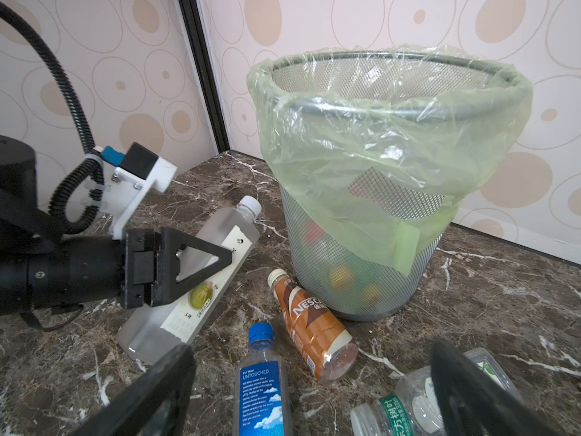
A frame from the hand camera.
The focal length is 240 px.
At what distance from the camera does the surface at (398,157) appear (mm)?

Approx. 155 mm.

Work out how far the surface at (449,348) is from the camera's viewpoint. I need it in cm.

Approx. 8.0 cm.

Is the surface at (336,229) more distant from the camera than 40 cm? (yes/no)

No.

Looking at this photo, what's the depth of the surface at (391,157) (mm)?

Approx. 155 mm.

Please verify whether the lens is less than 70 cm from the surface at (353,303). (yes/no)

Yes.

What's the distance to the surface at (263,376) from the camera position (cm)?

Approx. 25.7 cm.

